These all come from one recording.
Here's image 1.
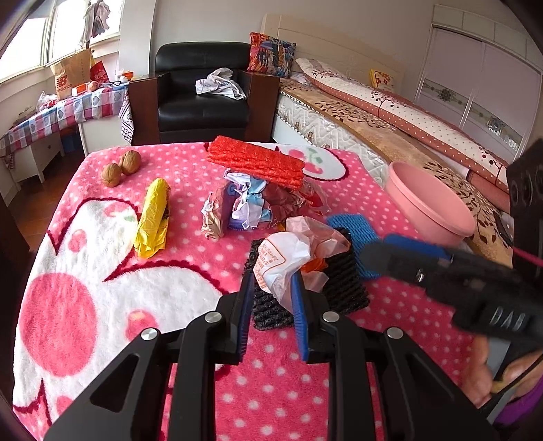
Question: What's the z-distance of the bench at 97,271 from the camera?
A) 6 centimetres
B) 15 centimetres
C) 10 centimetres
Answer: B

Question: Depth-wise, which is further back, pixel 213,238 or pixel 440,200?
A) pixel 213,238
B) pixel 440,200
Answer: B

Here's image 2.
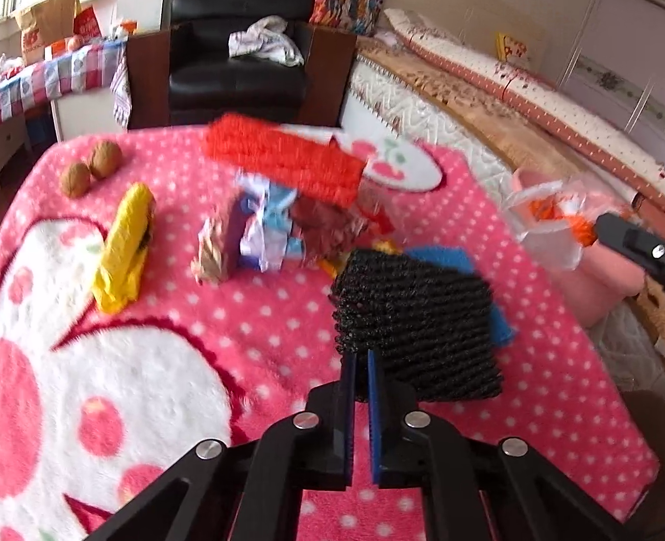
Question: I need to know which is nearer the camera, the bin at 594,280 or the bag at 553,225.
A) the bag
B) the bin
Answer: A

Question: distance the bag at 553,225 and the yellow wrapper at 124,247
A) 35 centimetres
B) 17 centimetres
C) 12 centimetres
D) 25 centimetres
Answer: D

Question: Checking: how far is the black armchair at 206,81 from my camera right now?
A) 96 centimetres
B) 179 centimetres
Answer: A

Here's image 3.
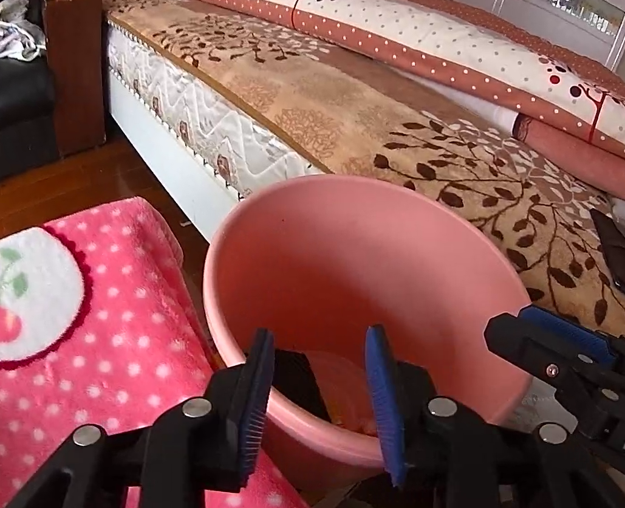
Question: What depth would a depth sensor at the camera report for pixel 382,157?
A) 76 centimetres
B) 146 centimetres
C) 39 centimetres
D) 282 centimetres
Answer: C

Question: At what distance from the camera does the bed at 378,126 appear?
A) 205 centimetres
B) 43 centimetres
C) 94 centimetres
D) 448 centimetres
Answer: B

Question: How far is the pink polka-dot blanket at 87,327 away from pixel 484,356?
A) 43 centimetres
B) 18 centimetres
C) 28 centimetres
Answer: C

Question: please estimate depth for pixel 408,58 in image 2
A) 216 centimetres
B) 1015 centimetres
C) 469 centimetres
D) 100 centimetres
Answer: D

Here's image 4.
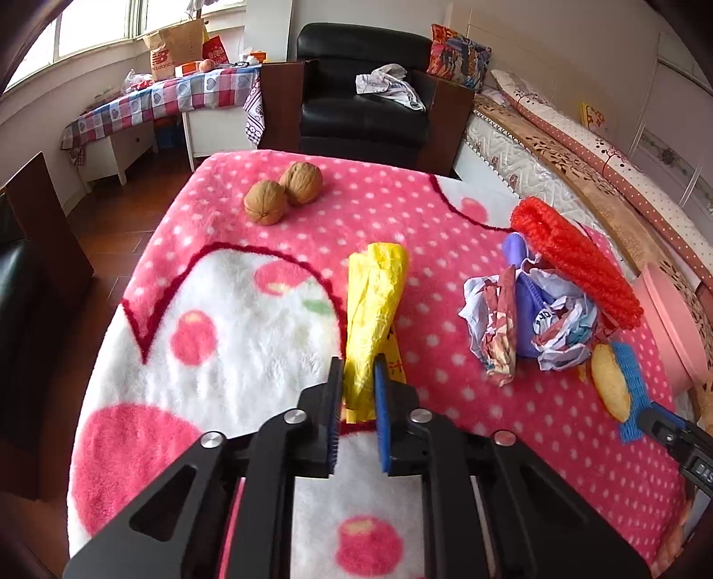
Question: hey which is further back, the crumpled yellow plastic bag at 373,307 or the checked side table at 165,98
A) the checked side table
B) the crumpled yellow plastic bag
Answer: A

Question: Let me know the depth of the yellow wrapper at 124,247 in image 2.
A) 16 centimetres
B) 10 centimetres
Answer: A

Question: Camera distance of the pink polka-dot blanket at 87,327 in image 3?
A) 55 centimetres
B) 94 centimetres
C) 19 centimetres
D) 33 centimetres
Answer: C

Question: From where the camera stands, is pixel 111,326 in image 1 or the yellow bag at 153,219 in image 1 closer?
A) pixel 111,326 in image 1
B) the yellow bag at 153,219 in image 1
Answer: A

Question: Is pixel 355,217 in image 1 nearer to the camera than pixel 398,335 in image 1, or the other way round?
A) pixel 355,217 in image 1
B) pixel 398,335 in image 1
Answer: B

